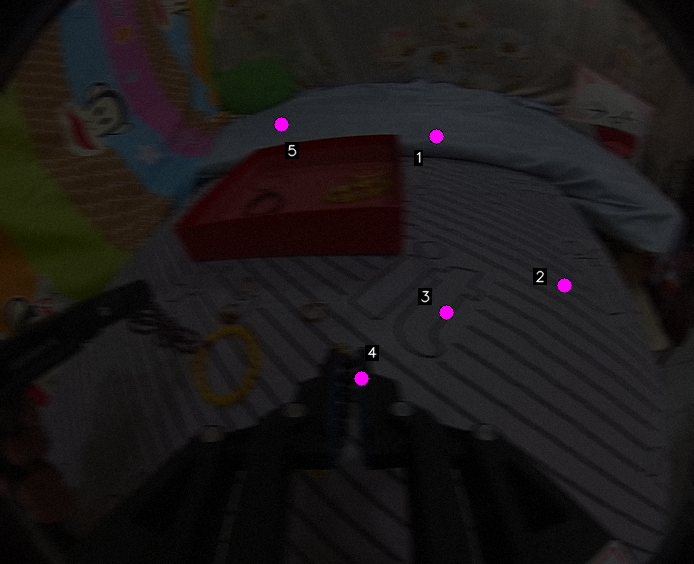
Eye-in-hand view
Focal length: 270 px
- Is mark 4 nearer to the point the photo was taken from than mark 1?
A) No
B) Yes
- B
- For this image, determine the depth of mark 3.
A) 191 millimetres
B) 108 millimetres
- A
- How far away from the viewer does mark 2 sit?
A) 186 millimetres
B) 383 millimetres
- A
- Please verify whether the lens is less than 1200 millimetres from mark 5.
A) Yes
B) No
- A
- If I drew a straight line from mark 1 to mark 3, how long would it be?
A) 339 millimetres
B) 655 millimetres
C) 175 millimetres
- A
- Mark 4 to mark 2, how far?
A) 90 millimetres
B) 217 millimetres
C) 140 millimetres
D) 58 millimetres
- B
